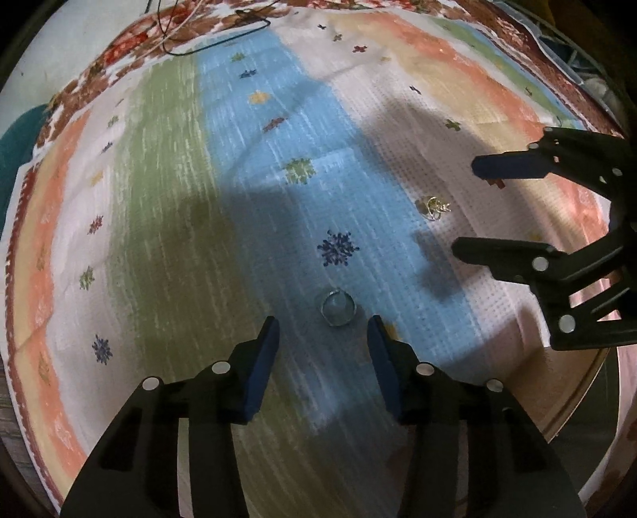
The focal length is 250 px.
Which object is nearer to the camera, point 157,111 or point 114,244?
point 114,244

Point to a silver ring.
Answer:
(337,310)

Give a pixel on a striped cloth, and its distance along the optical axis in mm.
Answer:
(159, 207), 150 mm

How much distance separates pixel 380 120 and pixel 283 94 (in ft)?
0.310

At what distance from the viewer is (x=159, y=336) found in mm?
121

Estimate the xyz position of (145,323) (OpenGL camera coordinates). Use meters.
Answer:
(-0.114, -0.039, -0.123)

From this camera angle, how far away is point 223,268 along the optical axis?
13.7 centimetres

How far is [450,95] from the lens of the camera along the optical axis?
0.186 meters

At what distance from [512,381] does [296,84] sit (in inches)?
12.00

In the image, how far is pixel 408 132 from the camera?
164 millimetres

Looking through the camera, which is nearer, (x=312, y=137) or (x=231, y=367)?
(x=231, y=367)

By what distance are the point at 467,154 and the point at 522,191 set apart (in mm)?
60

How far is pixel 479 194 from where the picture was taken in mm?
148

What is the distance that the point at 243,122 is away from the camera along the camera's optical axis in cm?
17.5

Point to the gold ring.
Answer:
(431, 207)

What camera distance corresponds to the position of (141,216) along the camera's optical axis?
0.484 ft

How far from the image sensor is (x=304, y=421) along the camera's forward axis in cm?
10.8

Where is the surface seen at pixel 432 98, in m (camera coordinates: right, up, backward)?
(0.105, 0.158, -0.180)

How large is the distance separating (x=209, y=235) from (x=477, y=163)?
7.07 inches

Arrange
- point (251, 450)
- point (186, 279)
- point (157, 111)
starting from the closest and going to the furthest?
1. point (251, 450)
2. point (186, 279)
3. point (157, 111)
